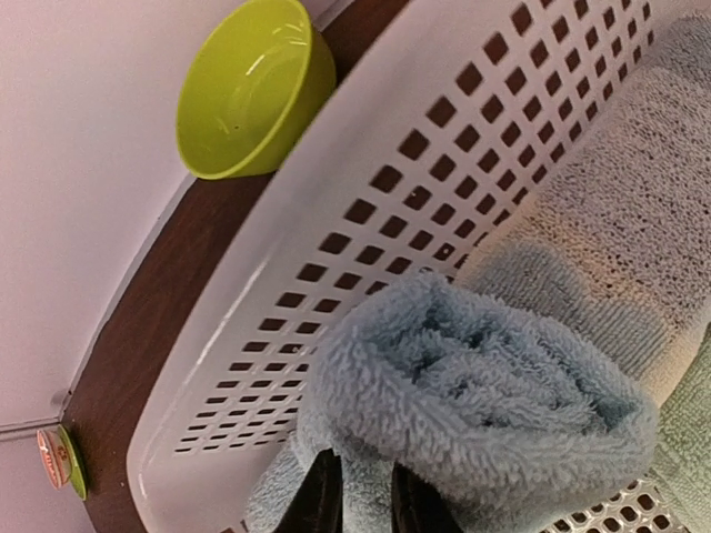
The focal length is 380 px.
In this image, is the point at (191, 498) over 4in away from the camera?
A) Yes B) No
A
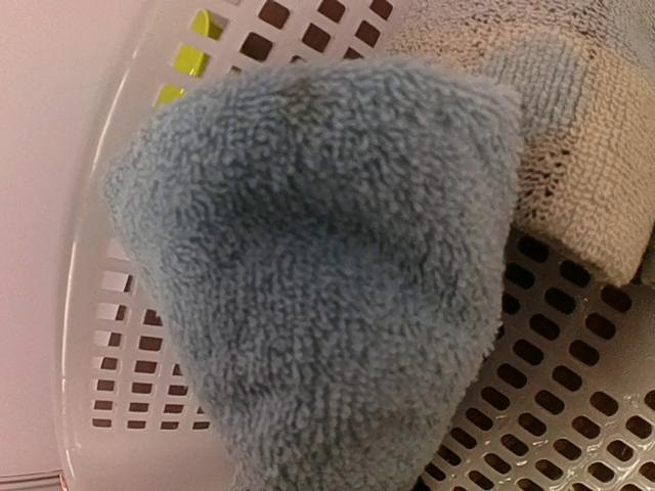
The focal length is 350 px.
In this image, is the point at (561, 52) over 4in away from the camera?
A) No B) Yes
A
